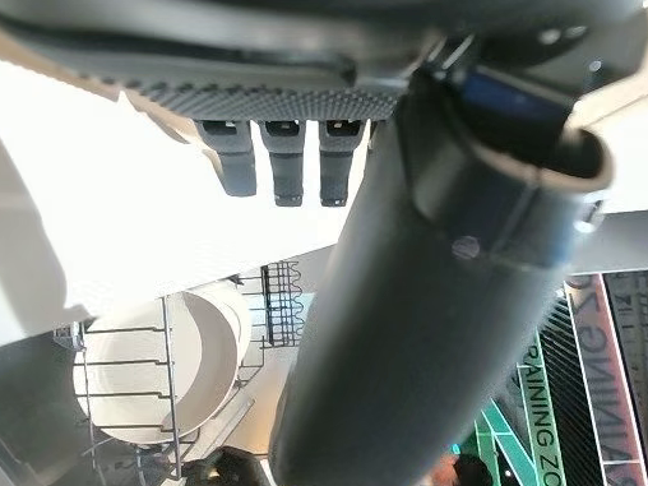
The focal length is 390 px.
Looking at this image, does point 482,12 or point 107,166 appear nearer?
point 482,12

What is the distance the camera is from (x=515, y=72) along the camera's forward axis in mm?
52

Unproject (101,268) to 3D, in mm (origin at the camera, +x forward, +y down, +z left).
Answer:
(143, 9, 81)

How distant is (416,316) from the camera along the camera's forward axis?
6.6cm

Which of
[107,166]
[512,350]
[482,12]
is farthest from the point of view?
[107,166]

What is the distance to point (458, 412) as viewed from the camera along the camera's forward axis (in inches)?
2.89

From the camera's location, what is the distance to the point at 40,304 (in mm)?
121

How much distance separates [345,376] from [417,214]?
0.123 feet

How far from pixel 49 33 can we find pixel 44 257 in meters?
0.09

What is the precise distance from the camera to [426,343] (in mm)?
67

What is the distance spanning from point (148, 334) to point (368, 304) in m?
0.52

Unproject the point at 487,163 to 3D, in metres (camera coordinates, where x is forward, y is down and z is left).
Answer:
(0.054, -0.011, -0.023)

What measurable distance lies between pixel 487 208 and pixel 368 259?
2.2 cm

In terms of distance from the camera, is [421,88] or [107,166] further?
[107,166]

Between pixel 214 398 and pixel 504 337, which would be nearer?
pixel 504 337

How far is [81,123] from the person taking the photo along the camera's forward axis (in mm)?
116

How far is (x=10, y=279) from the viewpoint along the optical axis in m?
0.11

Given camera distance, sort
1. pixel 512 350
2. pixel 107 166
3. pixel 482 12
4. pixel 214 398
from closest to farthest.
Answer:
pixel 482 12, pixel 512 350, pixel 107 166, pixel 214 398

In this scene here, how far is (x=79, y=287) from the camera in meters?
0.14

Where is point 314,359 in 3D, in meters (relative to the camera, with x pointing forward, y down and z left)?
(0.084, 0.025, 0.002)

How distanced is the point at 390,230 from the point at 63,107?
0.10 meters

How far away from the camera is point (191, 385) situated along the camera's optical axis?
576 mm

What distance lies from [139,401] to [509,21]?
596 mm
